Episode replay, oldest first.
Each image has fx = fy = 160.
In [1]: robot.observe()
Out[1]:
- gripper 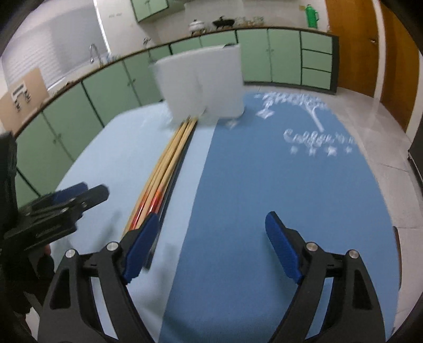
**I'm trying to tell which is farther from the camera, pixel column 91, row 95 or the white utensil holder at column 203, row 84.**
Pixel column 91, row 95.

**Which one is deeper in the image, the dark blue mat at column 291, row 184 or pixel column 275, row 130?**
The more distant is pixel column 275, row 130.

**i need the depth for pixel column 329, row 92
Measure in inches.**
The camera is 54.7 inches from pixel column 329, row 92.

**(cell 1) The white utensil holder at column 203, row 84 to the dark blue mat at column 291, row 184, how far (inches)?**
approx 7.7 inches

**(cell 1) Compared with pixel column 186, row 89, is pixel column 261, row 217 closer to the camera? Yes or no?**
yes

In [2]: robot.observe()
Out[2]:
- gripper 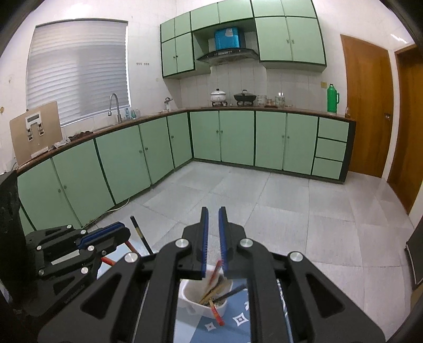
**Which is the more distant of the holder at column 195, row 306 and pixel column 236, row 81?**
Pixel column 236, row 81, it's more distant.

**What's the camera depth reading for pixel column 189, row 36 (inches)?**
About 66.6 inches.

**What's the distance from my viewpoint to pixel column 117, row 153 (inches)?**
52.1 inches.

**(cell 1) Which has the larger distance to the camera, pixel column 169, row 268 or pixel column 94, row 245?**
Looks like pixel column 94, row 245.

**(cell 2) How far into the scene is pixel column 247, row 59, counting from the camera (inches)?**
Somewhere near 72.2 inches.

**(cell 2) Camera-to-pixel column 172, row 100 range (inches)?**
Somewhere near 93.9 inches.

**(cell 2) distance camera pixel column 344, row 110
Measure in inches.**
Somewhere near 57.5 inches.

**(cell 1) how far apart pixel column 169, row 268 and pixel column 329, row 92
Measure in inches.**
Around 85.9 inches.

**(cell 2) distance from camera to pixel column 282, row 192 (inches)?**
59.7 inches from the camera.

